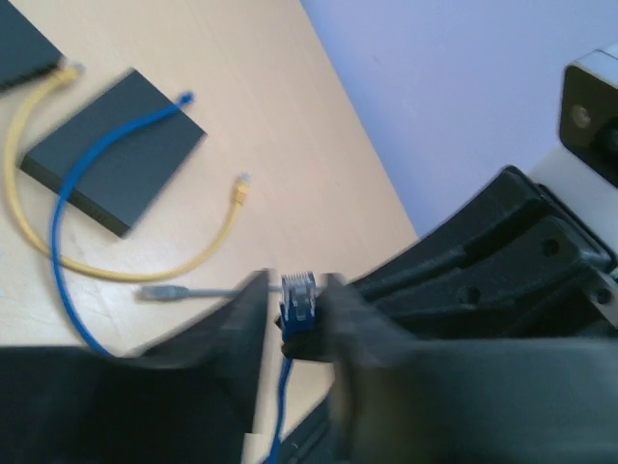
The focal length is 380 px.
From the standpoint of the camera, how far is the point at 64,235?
30.9 centimetres

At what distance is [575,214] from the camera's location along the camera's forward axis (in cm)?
15.5

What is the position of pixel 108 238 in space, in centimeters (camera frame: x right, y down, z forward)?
(-18.1, 0.1, 33.5)

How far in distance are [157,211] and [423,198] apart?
55.9 centimetres

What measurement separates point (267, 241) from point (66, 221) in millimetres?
222

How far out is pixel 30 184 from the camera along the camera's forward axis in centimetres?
30.4

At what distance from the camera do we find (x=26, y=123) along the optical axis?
0.320 metres

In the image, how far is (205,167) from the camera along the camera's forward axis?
44.5 cm

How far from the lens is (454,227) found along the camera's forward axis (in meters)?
0.165

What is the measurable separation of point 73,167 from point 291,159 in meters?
0.314

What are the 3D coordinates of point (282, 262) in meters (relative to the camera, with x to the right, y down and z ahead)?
(-0.037, 0.031, 0.479)

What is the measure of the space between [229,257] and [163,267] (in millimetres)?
79

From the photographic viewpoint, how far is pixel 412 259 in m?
0.166

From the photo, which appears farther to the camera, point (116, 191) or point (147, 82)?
point (147, 82)

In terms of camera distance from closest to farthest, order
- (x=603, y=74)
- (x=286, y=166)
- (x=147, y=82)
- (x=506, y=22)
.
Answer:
1. (x=603, y=74)
2. (x=147, y=82)
3. (x=286, y=166)
4. (x=506, y=22)

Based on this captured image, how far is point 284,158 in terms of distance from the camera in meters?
0.560

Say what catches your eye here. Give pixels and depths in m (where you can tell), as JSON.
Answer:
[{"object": "grey cable", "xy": [179, 291]}, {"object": "blue plug", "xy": [298, 302], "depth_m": 0.150}, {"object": "yellow cable", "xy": [116, 271]}]

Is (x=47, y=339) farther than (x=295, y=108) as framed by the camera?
No
